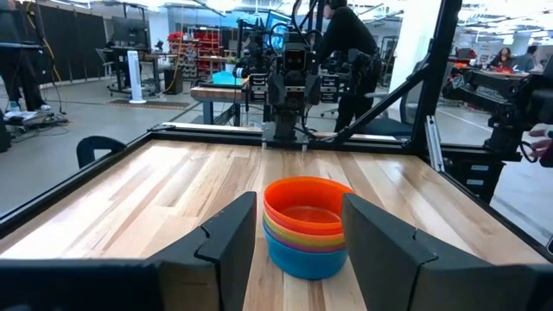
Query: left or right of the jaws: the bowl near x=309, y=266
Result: right
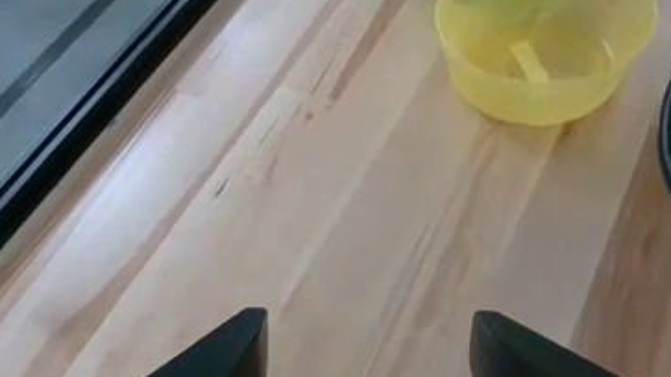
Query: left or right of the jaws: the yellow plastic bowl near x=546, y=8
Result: right
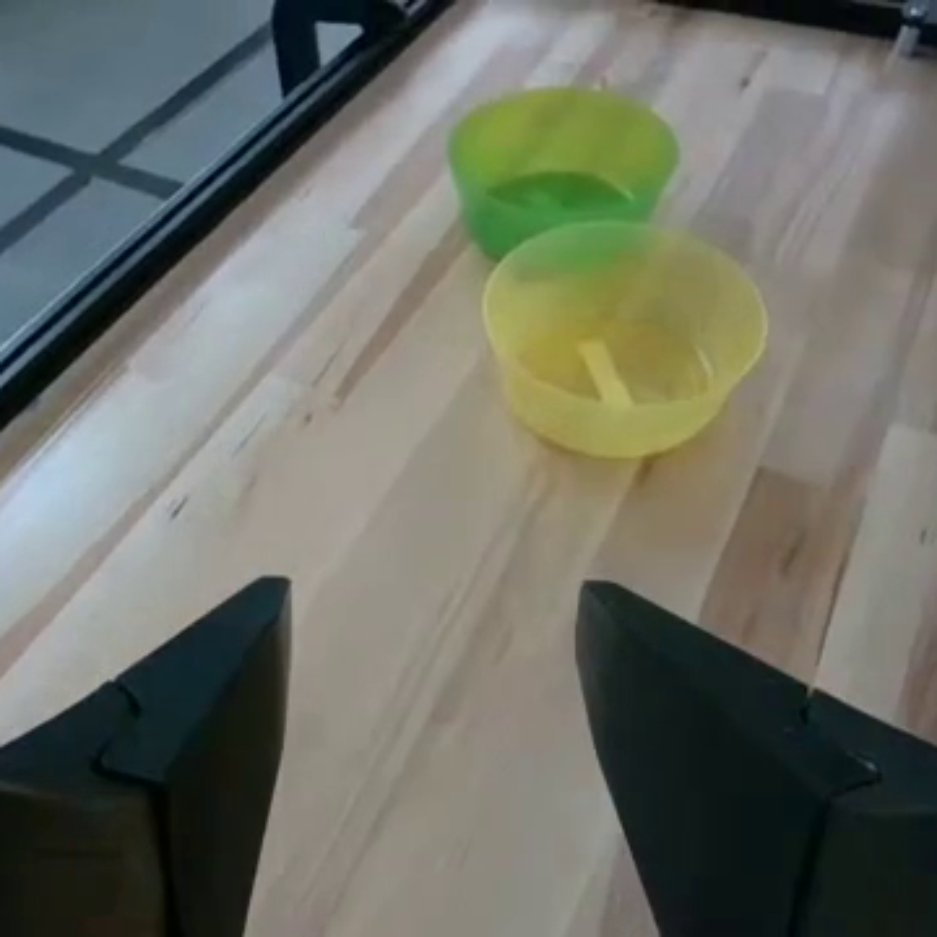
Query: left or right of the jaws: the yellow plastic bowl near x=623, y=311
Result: right
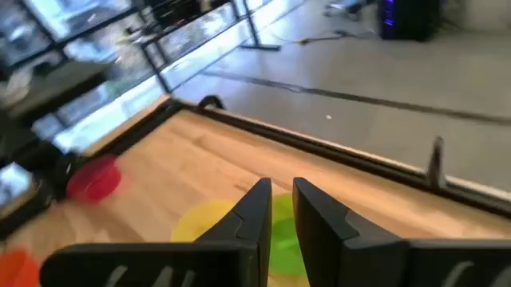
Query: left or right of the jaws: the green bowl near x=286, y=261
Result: right
